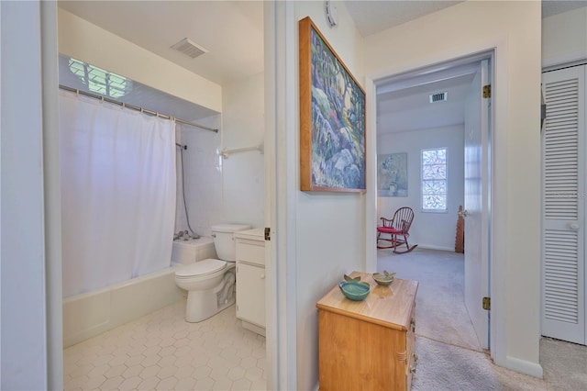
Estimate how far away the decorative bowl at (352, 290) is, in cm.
128.9
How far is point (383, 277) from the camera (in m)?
1.419
